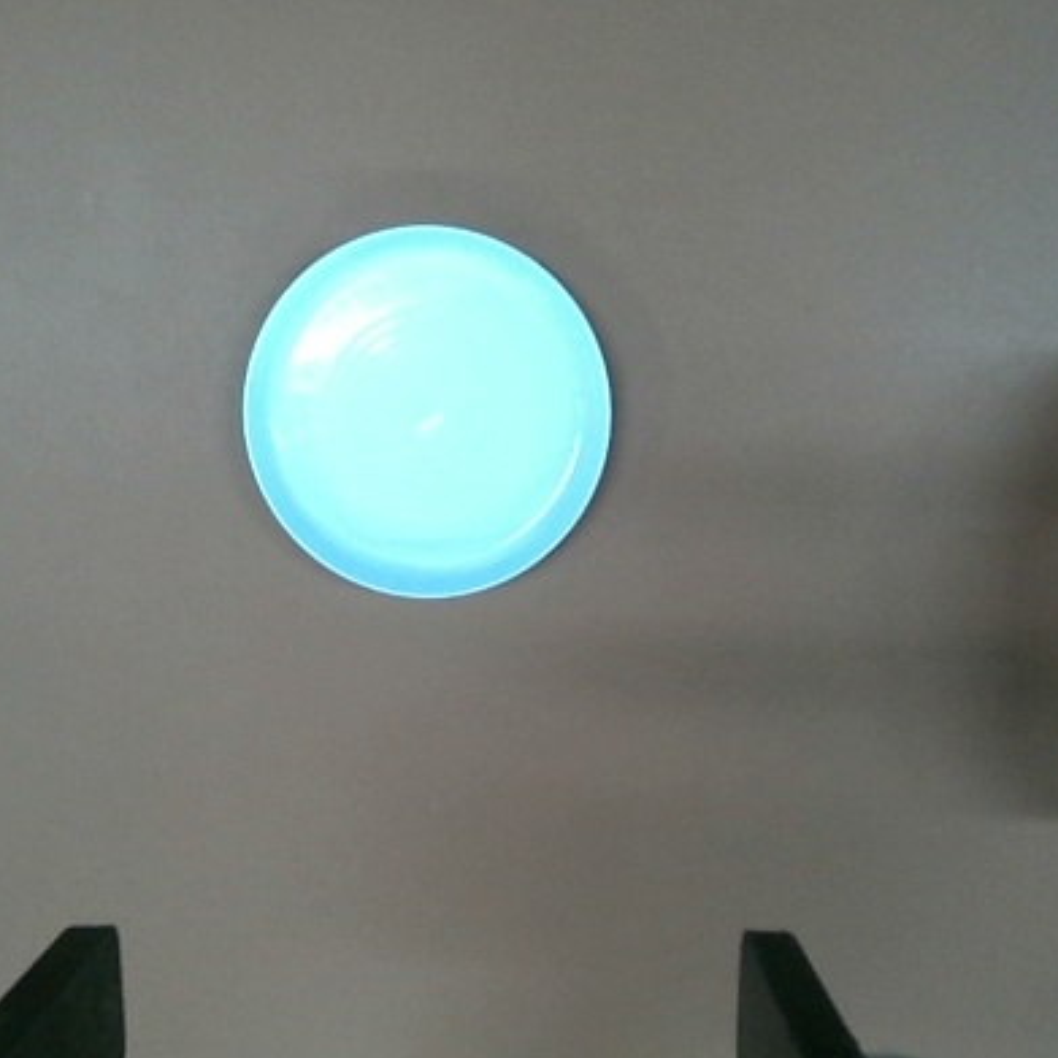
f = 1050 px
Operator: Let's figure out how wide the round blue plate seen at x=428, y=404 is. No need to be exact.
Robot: Approx. 19 centimeters
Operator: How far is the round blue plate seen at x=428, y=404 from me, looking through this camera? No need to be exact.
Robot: Approx. 54 centimeters
